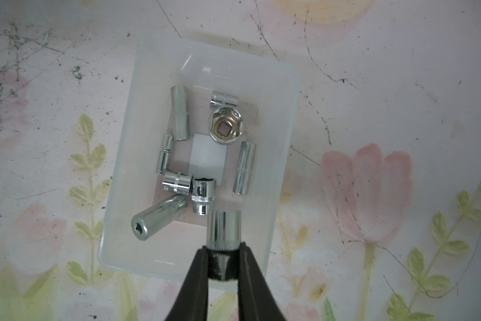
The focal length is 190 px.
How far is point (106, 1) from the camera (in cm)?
19.0
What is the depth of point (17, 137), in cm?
18.6
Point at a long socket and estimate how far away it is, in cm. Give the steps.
Position in the image: (160, 215)
Endpoints: (133, 232), (184, 196)
Apparent size = √((184 − 133)² + (232 − 196)²) = 62 px
Physical size ≈ 5.3 cm
Distance from the camera = focal length × physical size ÷ apparent size = 190 × 5.3 ÷ 62 = 16.2 cm
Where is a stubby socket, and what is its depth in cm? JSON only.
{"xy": [163, 160], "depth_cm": 18.1}
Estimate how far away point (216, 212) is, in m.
0.094
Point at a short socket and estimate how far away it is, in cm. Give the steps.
Position in the image: (204, 185)
Endpoints: (201, 215), (204, 178)
Apparent size = √((204 − 201)² + (215 − 178)²) = 37 px
Physical size ≈ 3.3 cm
Distance from the camera = focal length × physical size ÷ apparent size = 190 × 3.3 ÷ 37 = 16.9 cm
